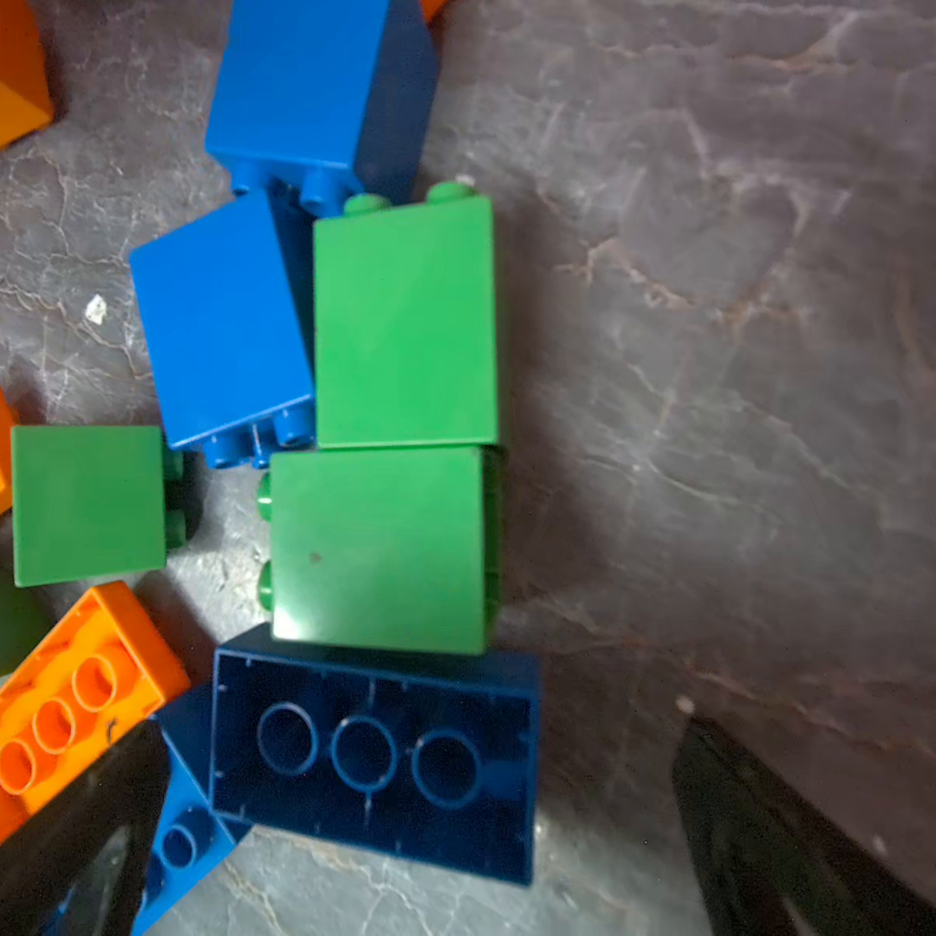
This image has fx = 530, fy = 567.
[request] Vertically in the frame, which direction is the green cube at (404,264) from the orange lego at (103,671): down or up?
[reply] Up.
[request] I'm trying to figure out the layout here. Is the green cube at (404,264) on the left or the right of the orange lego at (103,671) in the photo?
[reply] Right.
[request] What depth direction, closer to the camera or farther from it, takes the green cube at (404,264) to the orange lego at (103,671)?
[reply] Farther.
